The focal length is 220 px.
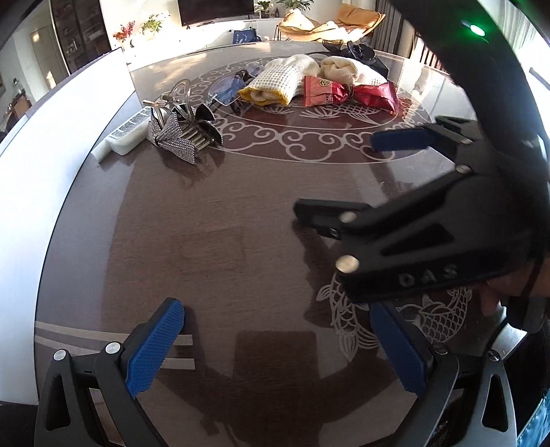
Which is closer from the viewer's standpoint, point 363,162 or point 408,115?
point 363,162

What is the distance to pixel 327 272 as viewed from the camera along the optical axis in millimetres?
122

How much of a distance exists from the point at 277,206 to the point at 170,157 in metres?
0.111

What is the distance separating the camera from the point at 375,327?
0.096 m

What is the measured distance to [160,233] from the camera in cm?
13.7

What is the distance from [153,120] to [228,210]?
12.0 cm

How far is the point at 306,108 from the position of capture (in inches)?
8.55

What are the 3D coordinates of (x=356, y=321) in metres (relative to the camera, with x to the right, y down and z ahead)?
(0.044, 0.052, 0.106)

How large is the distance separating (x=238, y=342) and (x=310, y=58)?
29.6 centimetres

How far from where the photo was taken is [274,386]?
8.9 centimetres

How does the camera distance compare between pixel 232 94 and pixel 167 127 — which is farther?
pixel 232 94

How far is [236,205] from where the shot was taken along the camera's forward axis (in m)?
0.147

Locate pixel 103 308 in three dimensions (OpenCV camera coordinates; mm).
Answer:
(-113, 54, 107)

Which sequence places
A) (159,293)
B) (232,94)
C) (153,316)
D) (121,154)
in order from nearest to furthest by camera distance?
1. (153,316)
2. (159,293)
3. (121,154)
4. (232,94)

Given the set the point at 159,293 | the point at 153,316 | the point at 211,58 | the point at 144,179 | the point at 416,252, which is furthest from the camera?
the point at 211,58

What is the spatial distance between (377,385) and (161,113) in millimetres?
252

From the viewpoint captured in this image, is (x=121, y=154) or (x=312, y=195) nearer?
(x=312, y=195)

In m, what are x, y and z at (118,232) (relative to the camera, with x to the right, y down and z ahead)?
(-0.117, 0.005, 0.138)

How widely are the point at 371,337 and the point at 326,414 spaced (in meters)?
0.049

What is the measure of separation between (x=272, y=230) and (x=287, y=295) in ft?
0.136

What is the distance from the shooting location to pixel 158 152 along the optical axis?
18.4cm

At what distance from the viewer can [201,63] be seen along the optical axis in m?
0.349

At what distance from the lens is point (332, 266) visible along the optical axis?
124 mm
